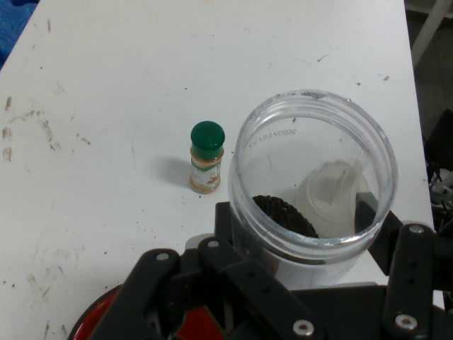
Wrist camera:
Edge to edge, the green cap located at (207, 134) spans 0.033m.
